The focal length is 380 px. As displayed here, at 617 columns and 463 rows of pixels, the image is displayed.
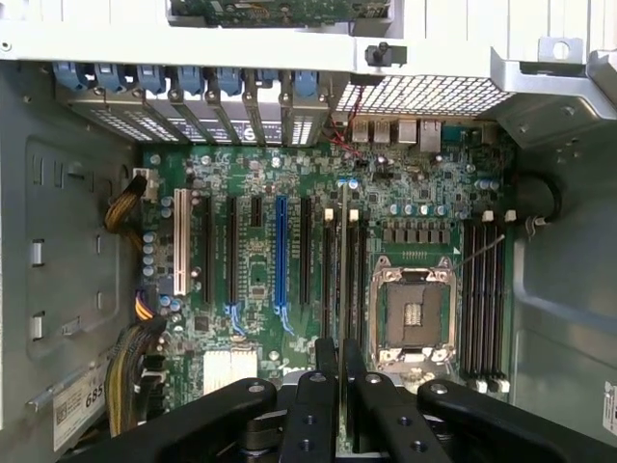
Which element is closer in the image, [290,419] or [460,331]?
[290,419]

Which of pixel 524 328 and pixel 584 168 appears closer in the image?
pixel 584 168

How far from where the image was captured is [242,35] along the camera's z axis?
0.17 meters

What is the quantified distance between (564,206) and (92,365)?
13.95 inches

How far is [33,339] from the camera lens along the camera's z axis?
193 mm

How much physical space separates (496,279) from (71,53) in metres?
0.34

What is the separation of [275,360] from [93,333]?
5.67 inches

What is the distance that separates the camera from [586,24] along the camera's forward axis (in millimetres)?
360

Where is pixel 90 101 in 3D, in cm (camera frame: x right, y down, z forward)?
(-11.9, -7.3, 20.6)

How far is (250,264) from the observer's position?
1.063 feet

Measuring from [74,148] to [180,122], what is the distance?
65 millimetres

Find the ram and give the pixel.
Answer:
(344, 270)

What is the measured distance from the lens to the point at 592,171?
25.4 centimetres

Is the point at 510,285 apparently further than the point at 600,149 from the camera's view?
Yes

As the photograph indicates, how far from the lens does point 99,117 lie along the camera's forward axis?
0.767 feet

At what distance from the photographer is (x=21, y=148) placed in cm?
18.1

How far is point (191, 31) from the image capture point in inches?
6.58

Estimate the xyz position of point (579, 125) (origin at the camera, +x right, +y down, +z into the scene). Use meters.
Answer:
(0.159, -0.064, 0.219)

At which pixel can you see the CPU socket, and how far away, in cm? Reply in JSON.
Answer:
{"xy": [413, 313], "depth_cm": 33.2}
